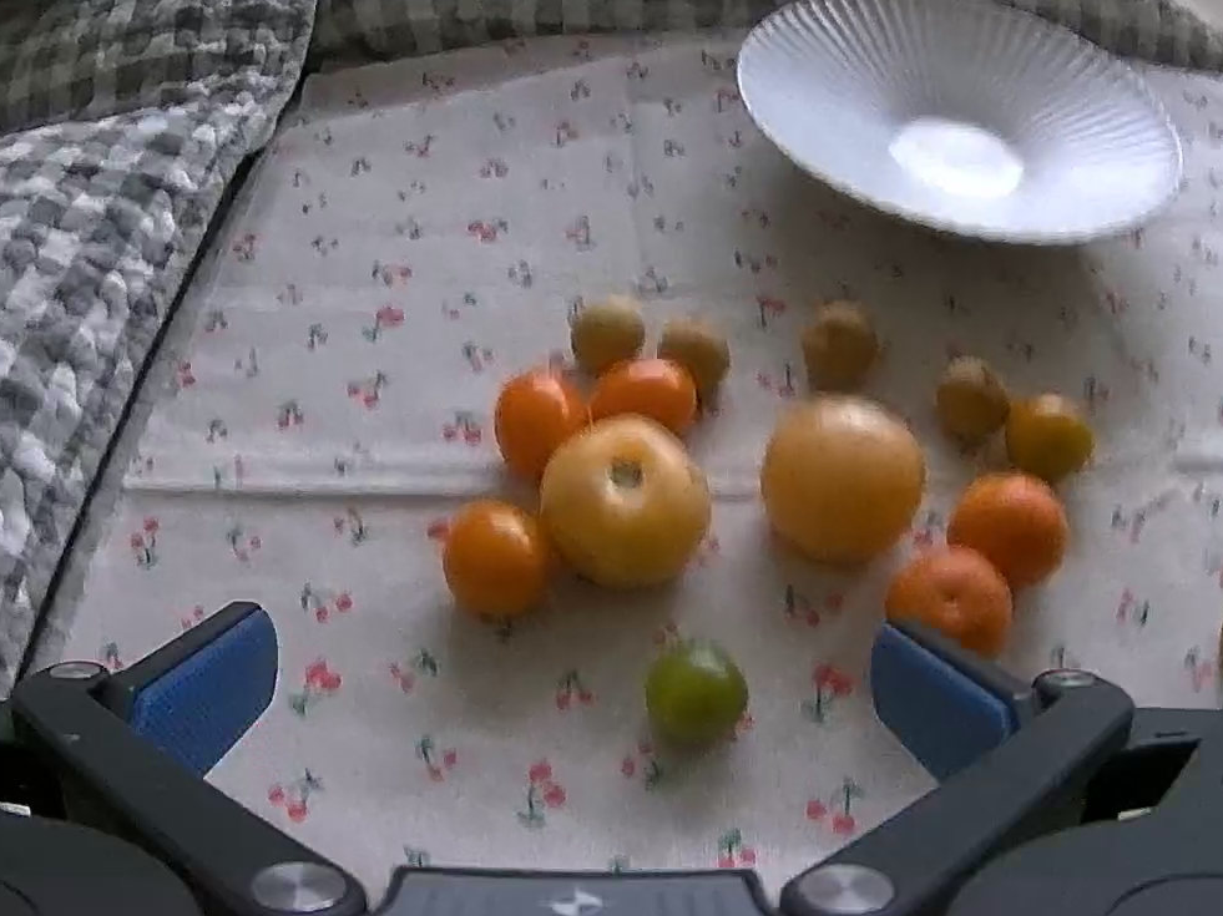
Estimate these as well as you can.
| the white ribbed plate depth value (inches) | 17.0 |
| the big yellow-orange fruit at pixel x=840, y=465 width estimate (inches) | 2.0 |
| depth to the big yellow-orange fruit at pixel x=840, y=465 (inches) | 10.6 |
